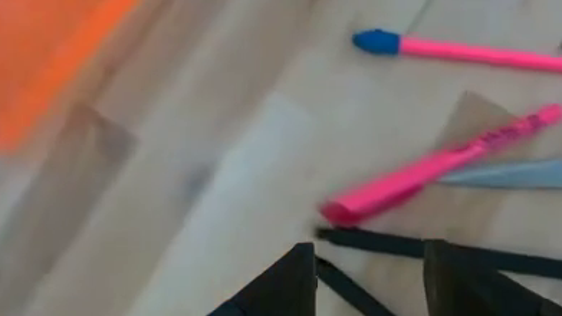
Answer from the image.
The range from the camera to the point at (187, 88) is 0.253 metres.
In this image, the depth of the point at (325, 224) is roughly 0.236 metres.
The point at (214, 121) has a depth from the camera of 0.249 metres.
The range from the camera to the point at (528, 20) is 0.244 metres.
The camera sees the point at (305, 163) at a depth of 0.242 metres.
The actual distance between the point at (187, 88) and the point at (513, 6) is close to 0.182 metres.
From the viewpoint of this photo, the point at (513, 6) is 0.245 metres away.
